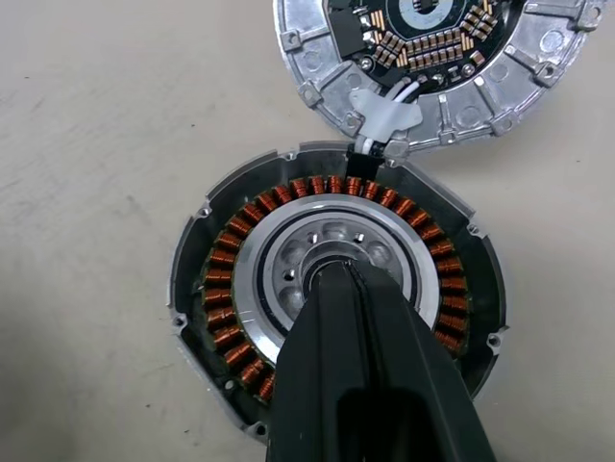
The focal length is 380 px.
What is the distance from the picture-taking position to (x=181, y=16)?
204mm

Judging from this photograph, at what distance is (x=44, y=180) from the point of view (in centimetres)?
15.2

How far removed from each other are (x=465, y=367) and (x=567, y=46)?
0.100 m

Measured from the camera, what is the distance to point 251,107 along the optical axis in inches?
6.86

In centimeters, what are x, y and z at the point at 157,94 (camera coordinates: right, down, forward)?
(-6.9, -6.4, 17.6)

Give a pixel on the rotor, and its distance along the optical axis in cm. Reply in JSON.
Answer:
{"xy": [328, 252], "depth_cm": 11.7}

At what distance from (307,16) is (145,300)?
0.359 ft

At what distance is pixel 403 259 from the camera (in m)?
0.116

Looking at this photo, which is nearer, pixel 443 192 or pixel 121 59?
pixel 443 192

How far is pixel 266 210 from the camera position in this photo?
12.6 centimetres

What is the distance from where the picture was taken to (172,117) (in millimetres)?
170

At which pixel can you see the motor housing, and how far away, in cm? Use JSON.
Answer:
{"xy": [202, 290], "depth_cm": 10.9}

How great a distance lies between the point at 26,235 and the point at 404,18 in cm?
15.5

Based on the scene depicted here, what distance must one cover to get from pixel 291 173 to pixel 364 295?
68 millimetres

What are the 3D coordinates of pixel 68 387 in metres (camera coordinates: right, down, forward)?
(-0.074, 0.049, 0.118)

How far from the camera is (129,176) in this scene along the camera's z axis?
0.154 m

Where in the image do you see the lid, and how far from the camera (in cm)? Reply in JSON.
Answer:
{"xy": [443, 59], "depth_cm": 12.1}

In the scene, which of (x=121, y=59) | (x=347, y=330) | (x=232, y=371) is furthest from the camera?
(x=121, y=59)

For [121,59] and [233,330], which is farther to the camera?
[121,59]

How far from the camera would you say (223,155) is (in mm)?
161
